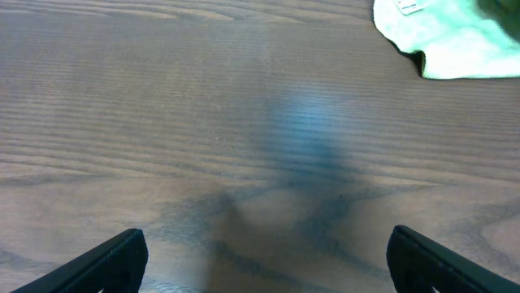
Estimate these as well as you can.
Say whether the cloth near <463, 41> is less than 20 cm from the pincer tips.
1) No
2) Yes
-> 1
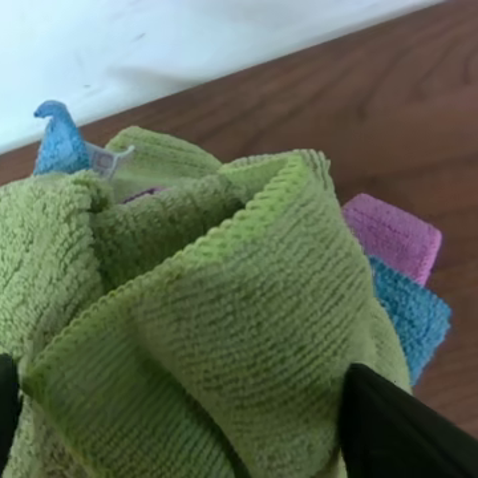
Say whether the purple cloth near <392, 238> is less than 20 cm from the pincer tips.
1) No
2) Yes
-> 2
